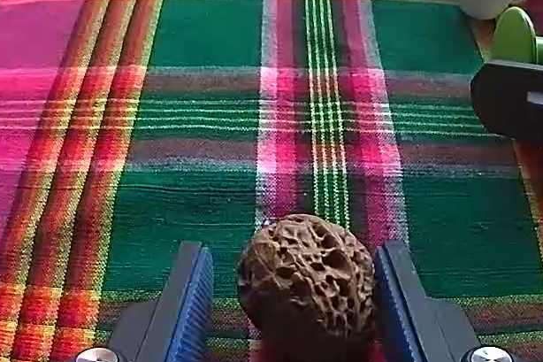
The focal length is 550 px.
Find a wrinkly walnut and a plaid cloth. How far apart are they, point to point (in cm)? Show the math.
Wrinkly walnut: at (307, 288), depth ≈ 10.0 cm
Plaid cloth: at (25, 92), depth ≈ 16.1 cm
Difference across the image ≈ 9.8 cm
Depth difference = 16.1 - 10.0 = 6.1 cm
Total distance = sqrt(difference across the image^2 + depth difference^2) = sqrt(9.8^2 + 6.1^2) = 11.5 cm
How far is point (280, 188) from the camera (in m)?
0.14
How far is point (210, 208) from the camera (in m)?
0.14
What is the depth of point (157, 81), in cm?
16.6
